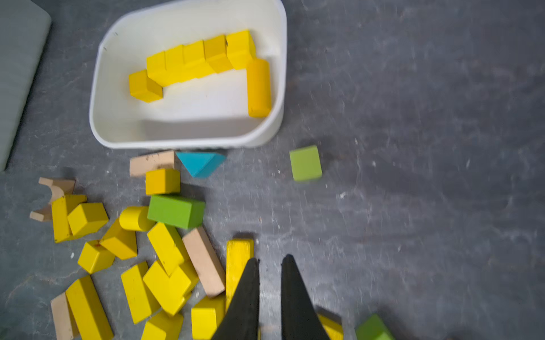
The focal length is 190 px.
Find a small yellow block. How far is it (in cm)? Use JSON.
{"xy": [146, 90], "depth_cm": 26.6}
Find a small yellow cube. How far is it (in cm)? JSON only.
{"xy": [163, 178], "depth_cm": 24.3}
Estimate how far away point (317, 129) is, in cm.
23.5
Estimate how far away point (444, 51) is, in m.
0.21
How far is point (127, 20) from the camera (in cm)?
25.4
